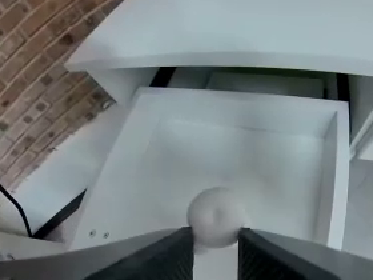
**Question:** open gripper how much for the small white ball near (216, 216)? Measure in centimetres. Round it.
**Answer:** 3 centimetres

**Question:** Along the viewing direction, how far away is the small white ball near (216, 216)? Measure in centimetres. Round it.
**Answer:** 11 centimetres

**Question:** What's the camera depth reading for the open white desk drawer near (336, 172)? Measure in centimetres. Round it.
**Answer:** 20 centimetres

